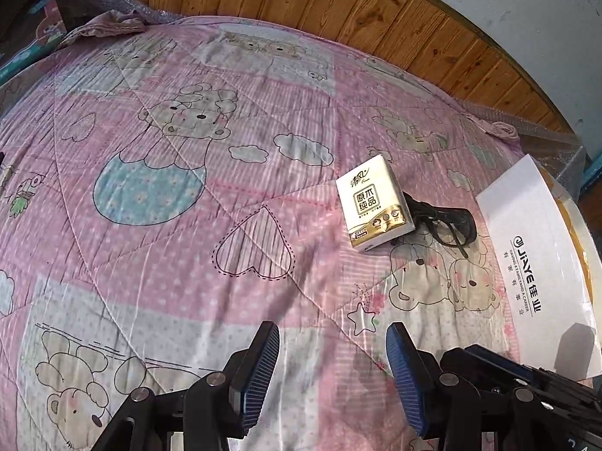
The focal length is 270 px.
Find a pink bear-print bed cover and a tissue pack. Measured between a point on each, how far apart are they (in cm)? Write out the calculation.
Pink bear-print bed cover: pixel (157, 233), depth ≈ 17.4 cm
Tissue pack: pixel (372, 203), depth ≈ 22.2 cm
Difference across the image ≈ 17.1 cm
Depth difference = 22.2 - 17.4 = 4.8 cm
Total distance = sqrt(difference across the image^2 + depth difference^2) = sqrt(17.1^2 + 4.8^2) = 17.8 cm
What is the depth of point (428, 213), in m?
0.274
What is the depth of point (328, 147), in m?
0.288
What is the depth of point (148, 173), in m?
0.189
